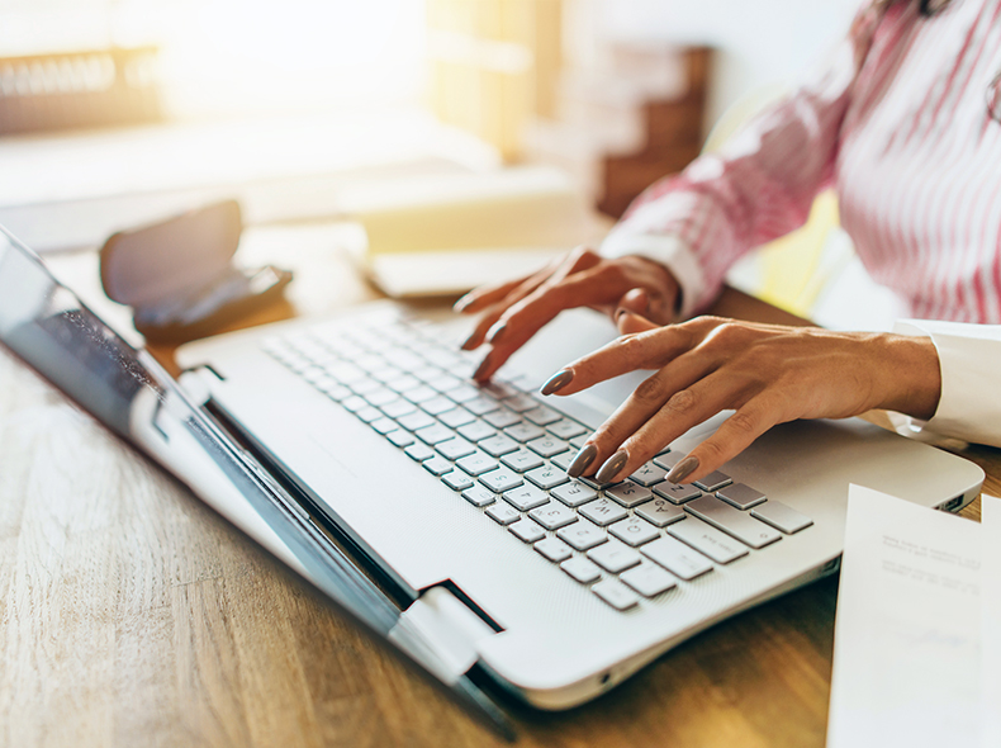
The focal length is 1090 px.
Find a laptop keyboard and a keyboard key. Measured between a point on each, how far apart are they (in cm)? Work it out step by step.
Laptop keyboard: pixel (532, 462), depth ≈ 48.0 cm
Keyboard key: pixel (733, 521), depth ≈ 43.0 cm
Gap across the image ≈ 8.0 cm
Depth gap = 48.0 − 43.0 = 5.0 cm
Straight-line distance = √(gap across the image² + depth gap²) = √(8.0² + 5.0²) = 9.4 cm
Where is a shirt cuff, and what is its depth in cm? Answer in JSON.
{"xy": [665, 257], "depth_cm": 70.9}
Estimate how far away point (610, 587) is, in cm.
39.6
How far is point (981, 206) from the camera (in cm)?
66.7
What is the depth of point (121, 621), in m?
0.42
